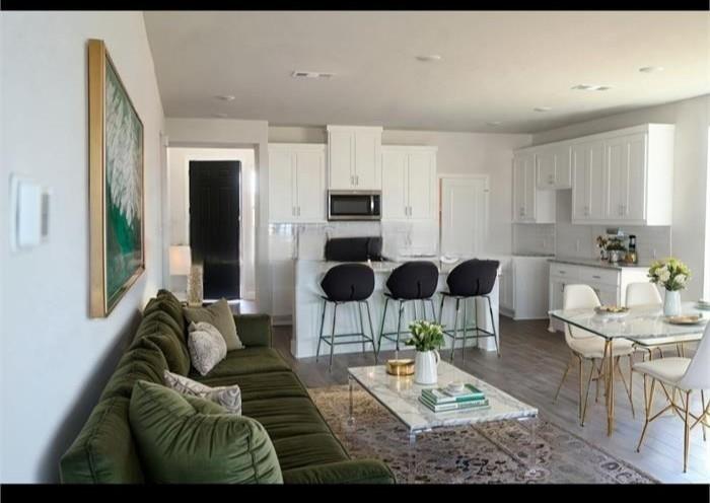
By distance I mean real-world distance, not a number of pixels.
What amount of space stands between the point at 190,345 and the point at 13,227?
2474 mm

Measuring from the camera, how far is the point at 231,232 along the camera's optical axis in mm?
9555

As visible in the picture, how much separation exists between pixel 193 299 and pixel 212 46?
2.80 meters

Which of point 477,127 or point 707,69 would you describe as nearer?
point 707,69

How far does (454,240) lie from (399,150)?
1.57 meters

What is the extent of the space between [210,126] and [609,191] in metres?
4.70

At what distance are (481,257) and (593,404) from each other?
3.39 metres

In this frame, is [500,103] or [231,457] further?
[500,103]

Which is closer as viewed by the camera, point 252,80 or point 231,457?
point 231,457

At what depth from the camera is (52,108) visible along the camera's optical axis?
147 cm

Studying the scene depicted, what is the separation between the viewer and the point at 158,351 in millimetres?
2490

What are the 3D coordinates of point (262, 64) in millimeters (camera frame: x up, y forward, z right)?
(1401, 4422, -695)

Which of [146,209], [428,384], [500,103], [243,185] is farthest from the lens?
[243,185]

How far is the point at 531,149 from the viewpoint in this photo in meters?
8.00

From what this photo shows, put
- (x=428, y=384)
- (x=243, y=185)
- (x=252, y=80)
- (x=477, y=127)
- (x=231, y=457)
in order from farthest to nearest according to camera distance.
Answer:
(x=243, y=185) > (x=477, y=127) > (x=252, y=80) > (x=428, y=384) > (x=231, y=457)

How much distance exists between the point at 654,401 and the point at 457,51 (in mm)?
2897

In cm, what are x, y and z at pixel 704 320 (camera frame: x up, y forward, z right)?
(-45, 381, 226)

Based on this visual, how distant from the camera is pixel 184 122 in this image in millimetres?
7051

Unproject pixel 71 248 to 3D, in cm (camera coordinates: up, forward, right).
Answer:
(1, 169, -81)

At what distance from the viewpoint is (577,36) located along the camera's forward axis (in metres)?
3.71

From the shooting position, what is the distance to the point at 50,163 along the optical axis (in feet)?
4.75

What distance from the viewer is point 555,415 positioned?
4047 millimetres

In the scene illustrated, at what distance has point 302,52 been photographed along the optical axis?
4.08 meters
